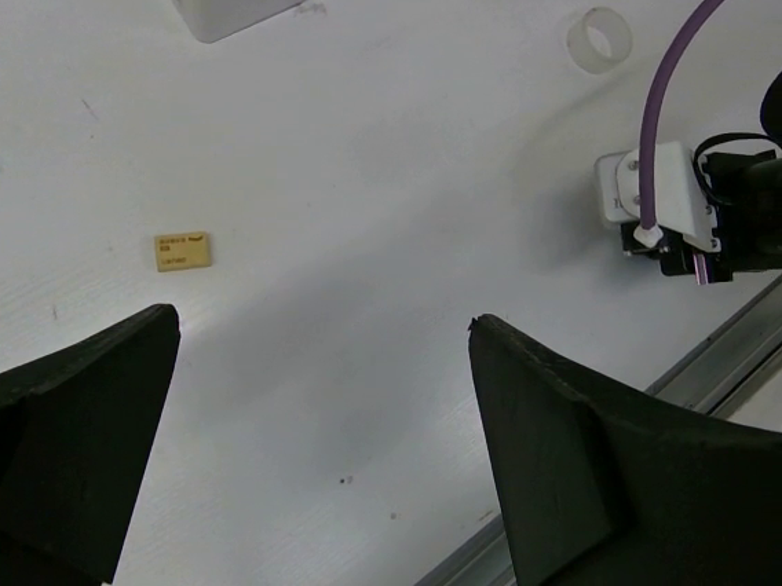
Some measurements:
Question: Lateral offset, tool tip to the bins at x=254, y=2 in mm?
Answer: 57 left

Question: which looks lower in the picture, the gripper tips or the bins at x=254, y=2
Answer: the gripper tips

